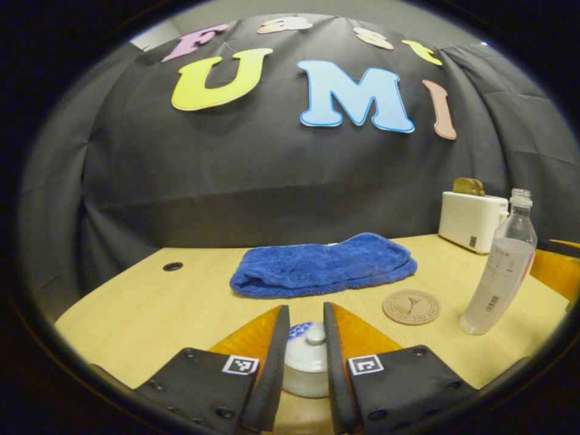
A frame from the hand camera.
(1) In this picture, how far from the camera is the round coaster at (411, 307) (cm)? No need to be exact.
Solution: 21
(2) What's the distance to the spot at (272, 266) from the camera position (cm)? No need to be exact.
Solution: 36
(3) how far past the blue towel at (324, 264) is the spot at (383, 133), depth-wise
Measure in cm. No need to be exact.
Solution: 14
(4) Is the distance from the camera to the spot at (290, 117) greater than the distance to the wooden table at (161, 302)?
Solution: Yes
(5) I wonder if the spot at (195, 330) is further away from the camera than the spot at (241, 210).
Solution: No
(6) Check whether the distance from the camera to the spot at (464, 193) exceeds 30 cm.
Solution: Yes
